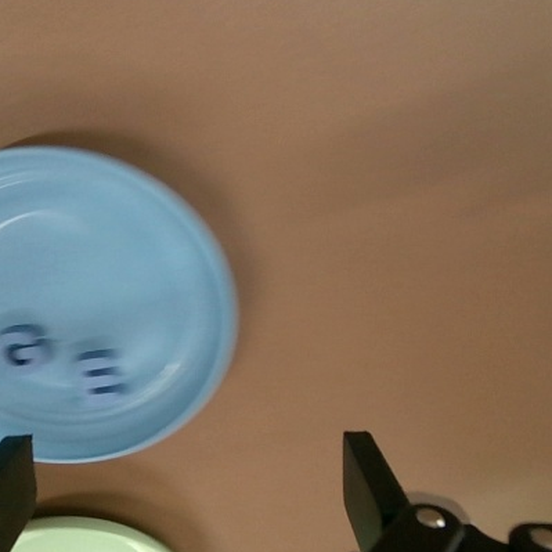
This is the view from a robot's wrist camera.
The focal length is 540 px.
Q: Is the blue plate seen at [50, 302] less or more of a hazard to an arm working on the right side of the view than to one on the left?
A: less
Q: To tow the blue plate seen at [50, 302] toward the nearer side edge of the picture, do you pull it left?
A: yes
